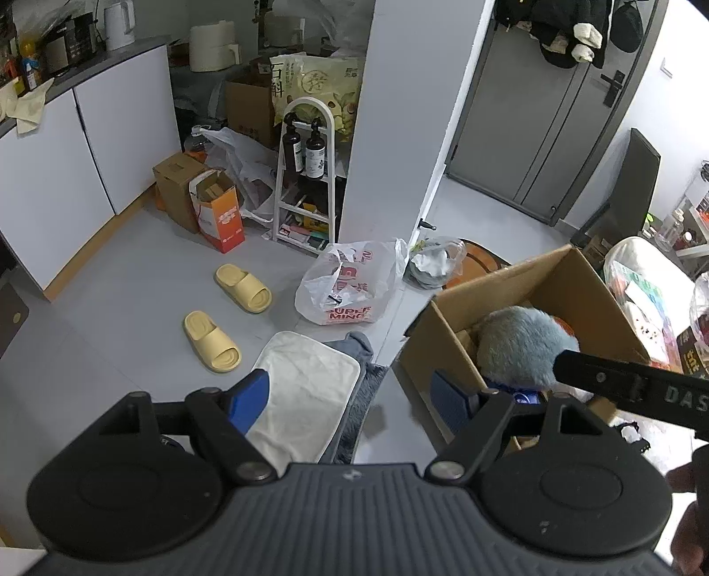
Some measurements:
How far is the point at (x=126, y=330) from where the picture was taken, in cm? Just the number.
99.0

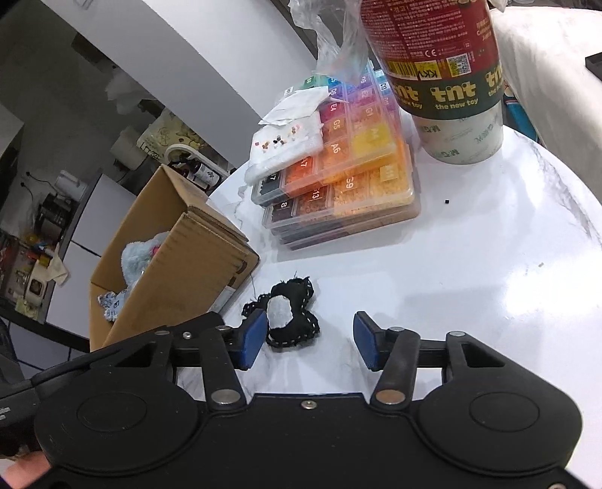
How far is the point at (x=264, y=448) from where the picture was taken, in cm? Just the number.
4.1

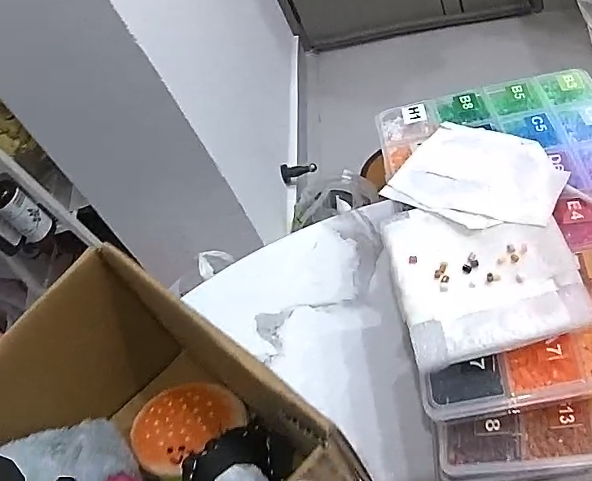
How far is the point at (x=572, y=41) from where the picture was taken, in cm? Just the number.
149.7

